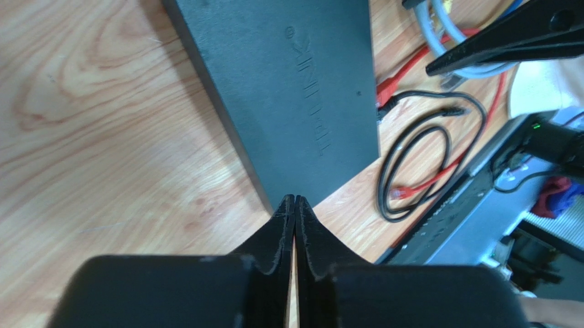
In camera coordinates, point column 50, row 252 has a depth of 5.9 inches.
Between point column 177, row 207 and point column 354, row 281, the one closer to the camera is point column 354, row 281.
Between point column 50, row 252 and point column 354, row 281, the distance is 7.1 inches.
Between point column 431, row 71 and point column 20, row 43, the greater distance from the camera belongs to point column 431, row 71.
